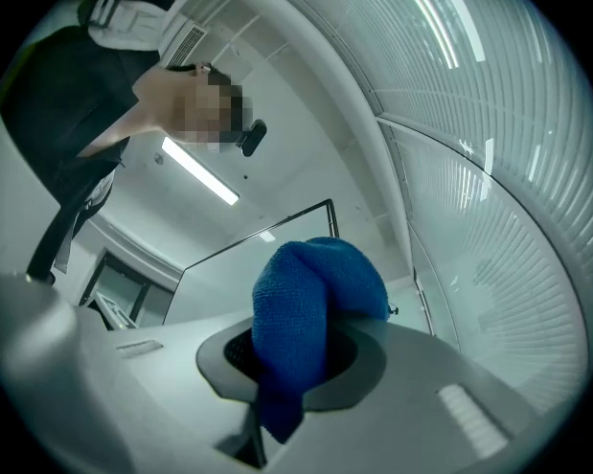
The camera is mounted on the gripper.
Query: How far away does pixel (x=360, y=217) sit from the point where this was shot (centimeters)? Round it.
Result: 244 centimeters
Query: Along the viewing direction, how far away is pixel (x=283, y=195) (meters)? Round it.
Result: 2.19 meters
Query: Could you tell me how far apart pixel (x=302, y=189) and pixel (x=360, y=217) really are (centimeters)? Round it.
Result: 118 centimeters
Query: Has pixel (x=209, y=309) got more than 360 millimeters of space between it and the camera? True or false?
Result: true
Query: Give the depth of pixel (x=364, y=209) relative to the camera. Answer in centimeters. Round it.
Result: 229 centimeters
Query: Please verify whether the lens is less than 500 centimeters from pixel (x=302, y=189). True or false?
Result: true
